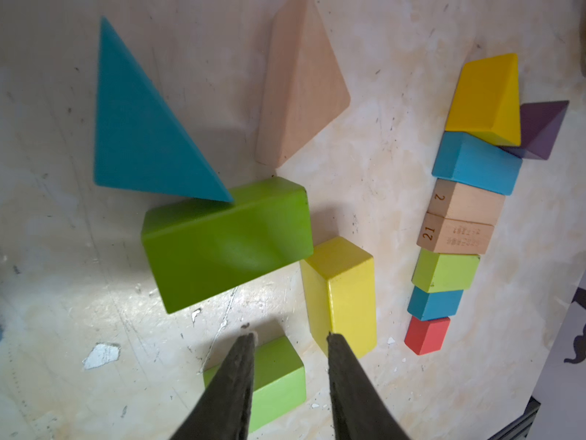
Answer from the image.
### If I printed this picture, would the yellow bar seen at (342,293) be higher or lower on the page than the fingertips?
higher

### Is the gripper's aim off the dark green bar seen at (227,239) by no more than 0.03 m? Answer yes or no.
no

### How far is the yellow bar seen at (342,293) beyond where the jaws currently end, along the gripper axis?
30 mm

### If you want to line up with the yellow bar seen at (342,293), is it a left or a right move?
right

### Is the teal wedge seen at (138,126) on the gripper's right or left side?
left

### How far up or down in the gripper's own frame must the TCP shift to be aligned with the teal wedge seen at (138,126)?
up: 77 mm

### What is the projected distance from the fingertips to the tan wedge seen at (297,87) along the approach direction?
35 mm

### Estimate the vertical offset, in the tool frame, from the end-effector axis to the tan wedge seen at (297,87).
up: 85 mm

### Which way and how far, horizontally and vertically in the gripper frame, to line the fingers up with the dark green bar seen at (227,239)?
left: 22 mm / up: 39 mm

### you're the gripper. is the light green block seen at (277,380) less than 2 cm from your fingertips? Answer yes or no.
no

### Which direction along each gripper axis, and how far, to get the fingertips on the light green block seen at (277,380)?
left: 5 mm / down: 41 mm / forward: 13 mm

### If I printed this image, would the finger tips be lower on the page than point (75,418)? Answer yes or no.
no

